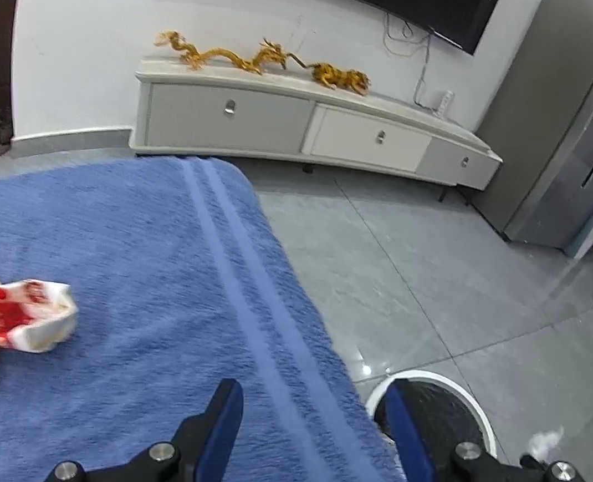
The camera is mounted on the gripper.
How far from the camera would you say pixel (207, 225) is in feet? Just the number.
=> 1.0
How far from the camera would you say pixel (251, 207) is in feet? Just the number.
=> 1.2
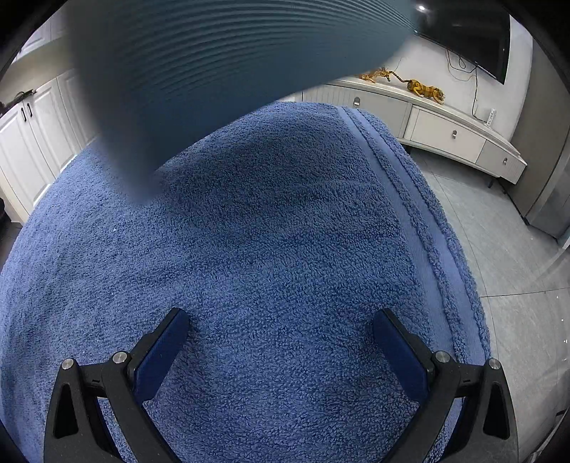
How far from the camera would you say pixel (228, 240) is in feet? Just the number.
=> 0.5
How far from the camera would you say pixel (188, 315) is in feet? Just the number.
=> 0.4
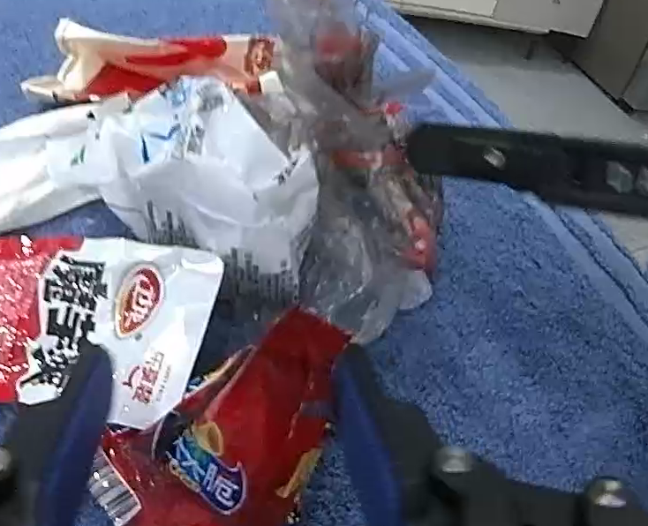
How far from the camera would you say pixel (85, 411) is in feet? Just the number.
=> 0.3
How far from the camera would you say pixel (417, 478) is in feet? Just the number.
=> 0.3
